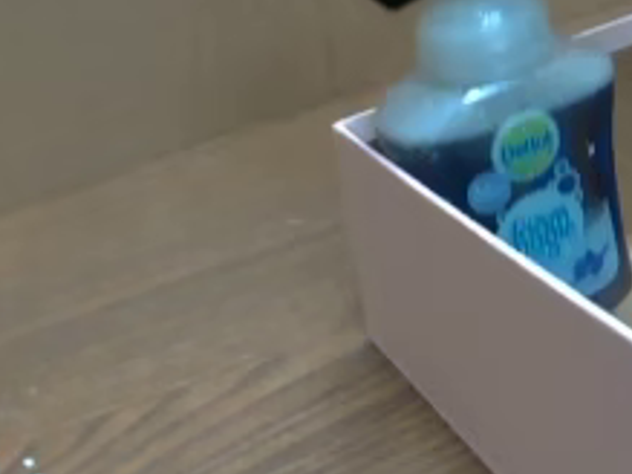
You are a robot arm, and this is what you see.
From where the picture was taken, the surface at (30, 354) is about 44.1 cm away.
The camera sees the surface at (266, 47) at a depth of 60.5 cm.
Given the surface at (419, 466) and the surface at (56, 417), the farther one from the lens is the surface at (56, 417).
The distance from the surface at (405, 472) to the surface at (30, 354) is 19.9 cm.
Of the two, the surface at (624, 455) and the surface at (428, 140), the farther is the surface at (428, 140).
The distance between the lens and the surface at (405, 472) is 34.0 cm.
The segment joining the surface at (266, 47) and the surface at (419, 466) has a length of 33.9 cm.
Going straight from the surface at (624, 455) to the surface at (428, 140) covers 12.0 cm.
